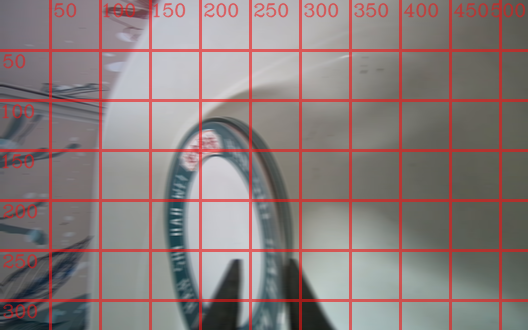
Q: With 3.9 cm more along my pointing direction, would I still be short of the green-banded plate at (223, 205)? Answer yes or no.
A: Yes
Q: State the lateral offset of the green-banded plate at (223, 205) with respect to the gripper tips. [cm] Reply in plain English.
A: For the green-banded plate at (223, 205): 3.4 cm left.
